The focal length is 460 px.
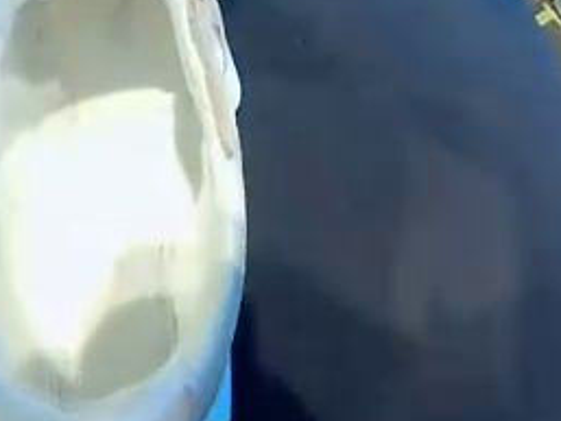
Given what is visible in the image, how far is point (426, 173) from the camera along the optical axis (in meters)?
0.25

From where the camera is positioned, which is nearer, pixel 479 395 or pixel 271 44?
pixel 479 395

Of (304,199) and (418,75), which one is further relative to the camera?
(418,75)

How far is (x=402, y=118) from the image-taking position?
25.8 centimetres

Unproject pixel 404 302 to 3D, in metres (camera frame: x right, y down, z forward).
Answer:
(0.062, 0.041, 0.219)

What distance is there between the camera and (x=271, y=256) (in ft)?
0.69

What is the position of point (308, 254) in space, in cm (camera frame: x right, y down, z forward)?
(1.3, 2.0, 21.4)

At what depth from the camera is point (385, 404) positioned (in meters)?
0.20

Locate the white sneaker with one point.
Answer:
(84, 212)

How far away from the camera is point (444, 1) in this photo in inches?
12.42

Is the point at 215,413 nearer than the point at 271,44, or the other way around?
the point at 215,413

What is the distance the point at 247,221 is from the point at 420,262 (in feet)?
0.30

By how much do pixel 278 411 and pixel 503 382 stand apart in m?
0.13

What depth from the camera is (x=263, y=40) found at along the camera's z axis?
0.836ft

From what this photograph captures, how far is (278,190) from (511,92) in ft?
0.67

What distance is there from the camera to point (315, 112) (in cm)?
24.4

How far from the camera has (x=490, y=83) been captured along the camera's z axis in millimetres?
293

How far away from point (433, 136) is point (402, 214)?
5.8 centimetres
